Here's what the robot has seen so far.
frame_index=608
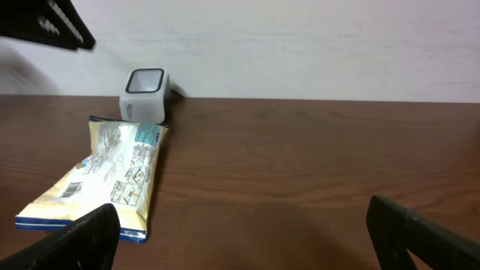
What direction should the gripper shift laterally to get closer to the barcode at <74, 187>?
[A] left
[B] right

A

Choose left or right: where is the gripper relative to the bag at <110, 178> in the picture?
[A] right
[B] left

A

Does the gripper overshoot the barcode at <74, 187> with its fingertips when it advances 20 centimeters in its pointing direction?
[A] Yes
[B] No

A

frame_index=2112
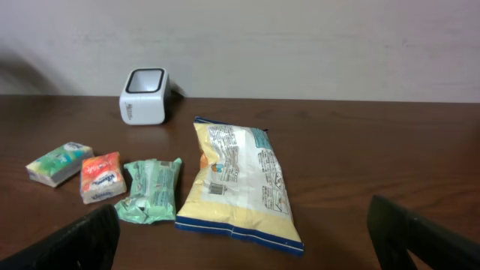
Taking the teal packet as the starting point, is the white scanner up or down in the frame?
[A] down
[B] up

B

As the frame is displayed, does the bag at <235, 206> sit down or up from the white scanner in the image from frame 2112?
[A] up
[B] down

B

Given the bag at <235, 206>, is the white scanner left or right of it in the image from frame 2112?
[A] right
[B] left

B

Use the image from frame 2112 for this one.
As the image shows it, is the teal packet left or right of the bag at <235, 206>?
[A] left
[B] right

A

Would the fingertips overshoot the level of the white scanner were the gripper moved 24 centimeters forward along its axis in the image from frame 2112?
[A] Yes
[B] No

B

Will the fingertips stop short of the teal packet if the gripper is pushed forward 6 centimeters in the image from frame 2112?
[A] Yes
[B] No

A

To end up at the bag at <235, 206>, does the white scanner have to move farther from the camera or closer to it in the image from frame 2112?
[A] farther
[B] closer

B

